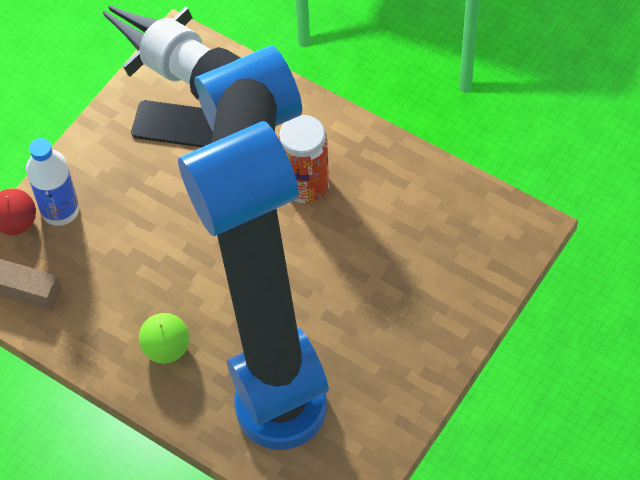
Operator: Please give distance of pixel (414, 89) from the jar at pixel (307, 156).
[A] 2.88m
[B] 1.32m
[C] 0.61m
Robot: [B] 1.32m
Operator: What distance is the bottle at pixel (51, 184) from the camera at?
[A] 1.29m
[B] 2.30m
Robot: [B] 2.30m
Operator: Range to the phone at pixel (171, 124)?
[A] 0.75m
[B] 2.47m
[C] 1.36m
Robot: [B] 2.47m
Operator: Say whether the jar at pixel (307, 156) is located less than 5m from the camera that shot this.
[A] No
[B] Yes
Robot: [B] Yes
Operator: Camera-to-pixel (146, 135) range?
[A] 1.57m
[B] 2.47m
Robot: [B] 2.47m
